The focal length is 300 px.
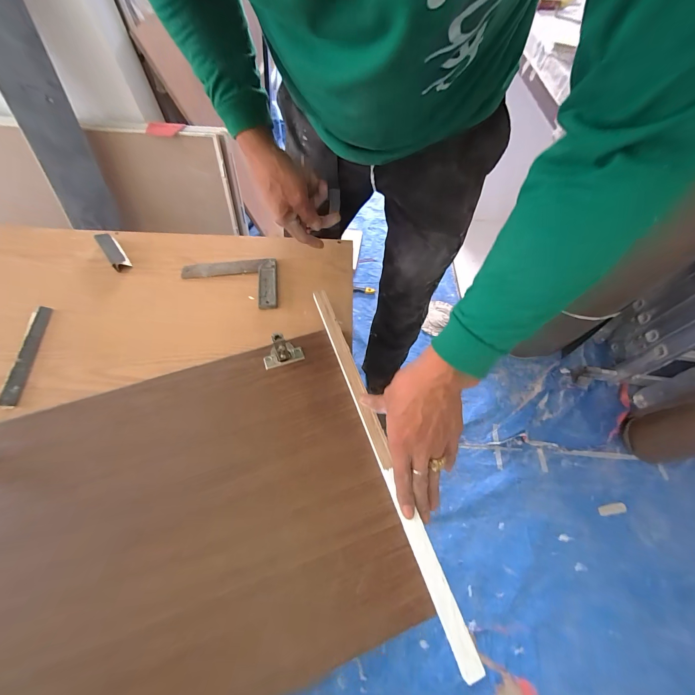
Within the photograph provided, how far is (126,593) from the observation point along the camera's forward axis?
326 millimetres

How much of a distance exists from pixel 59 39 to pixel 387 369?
123.4cm

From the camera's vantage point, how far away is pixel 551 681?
0.77 m

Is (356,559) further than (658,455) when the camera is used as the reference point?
No

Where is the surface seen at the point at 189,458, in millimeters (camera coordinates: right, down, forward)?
(-213, 150, 406)

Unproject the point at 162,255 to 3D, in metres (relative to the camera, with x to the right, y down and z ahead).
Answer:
(-0.392, -0.195, 0.638)

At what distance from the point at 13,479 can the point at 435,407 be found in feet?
1.73

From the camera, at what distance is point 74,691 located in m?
0.29

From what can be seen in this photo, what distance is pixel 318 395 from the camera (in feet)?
1.49

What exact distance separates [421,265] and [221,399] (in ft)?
1.50

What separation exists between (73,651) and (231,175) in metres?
1.16

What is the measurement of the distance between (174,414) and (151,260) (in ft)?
1.24

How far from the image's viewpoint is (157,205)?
1041 millimetres

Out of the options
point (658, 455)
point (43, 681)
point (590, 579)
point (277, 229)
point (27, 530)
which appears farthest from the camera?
point (277, 229)

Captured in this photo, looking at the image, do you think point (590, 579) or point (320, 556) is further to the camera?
point (590, 579)

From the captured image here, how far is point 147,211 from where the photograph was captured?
1028 mm

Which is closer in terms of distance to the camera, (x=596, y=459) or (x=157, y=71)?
(x=157, y=71)

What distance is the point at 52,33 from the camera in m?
0.75

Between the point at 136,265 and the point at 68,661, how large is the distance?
590 mm

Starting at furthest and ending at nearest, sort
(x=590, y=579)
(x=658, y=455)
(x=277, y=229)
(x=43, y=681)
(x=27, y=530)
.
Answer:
(x=277, y=229), (x=658, y=455), (x=590, y=579), (x=27, y=530), (x=43, y=681)

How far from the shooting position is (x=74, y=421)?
0.42 meters

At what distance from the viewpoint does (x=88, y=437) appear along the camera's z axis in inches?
16.17

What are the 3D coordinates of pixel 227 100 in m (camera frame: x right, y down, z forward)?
(-0.160, -0.329, 0.401)
